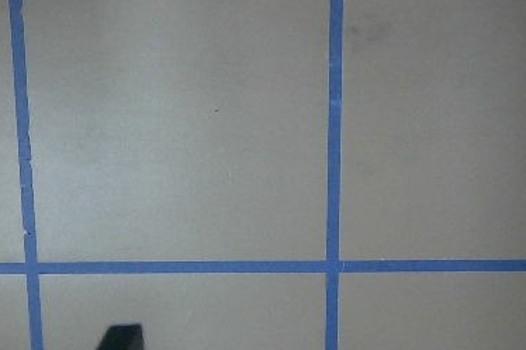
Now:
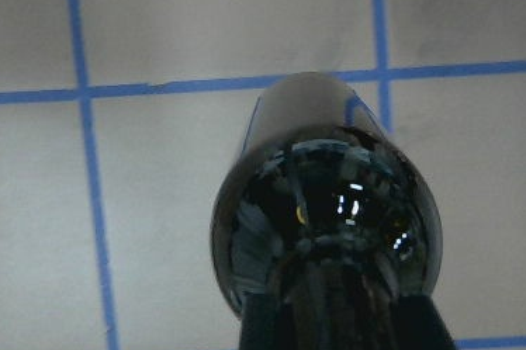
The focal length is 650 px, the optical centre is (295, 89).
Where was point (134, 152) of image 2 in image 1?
[65, 38]
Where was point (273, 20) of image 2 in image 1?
out of view
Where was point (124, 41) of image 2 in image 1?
out of view
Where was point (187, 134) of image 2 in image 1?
[124, 21]
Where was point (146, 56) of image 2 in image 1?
out of view
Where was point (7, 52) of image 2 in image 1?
out of view
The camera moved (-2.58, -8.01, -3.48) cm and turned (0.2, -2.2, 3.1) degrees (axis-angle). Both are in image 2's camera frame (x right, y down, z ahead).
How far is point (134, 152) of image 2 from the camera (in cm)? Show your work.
In image 1: (65, 38)
Lens distortion: small
With the camera's turn undone = (65, 38) rotated by (-0.2, 2.2, -3.1) degrees = (90, 53)
Disparity in y = 53 − 152 = -99 px
Pixels from centre = 53 − 89 = -36 px
Depth = (focal length × move down − pixels from centre × move ahead) / disparity = (650 × (-8.01) − (-36) × (-3.48)) / (-99) = (-5206.5 − 125.28) / (-99) = -5331.78 / (-99) = 53.9 cm
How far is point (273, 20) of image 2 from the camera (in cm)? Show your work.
In image 1: out of view, so can't triangulate
Depth ≈ 52.2 cm
